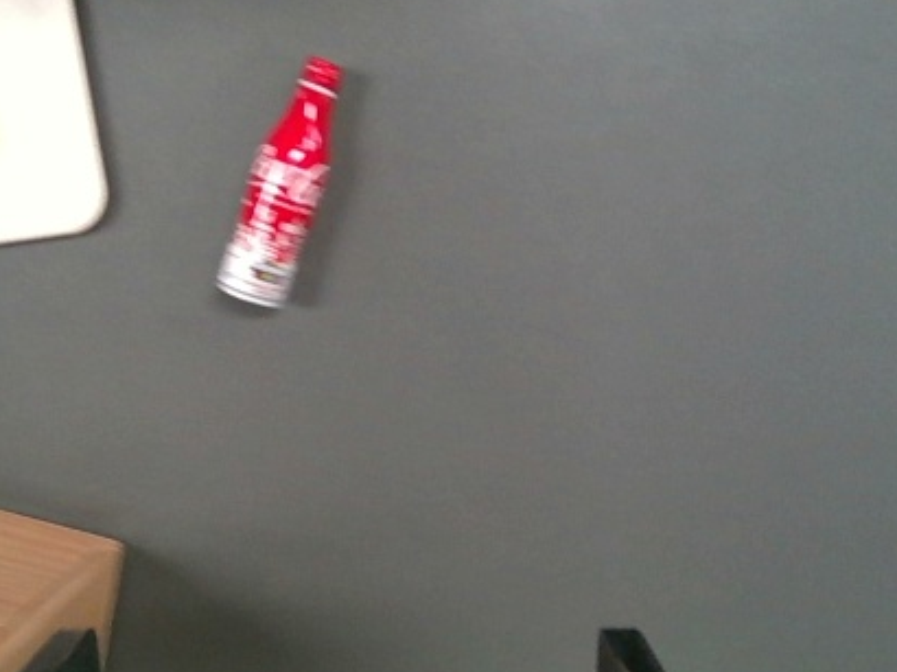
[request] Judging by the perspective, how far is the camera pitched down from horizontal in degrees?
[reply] 82
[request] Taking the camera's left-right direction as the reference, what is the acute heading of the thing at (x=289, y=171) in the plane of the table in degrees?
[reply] 69
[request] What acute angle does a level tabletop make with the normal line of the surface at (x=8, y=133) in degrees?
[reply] 89
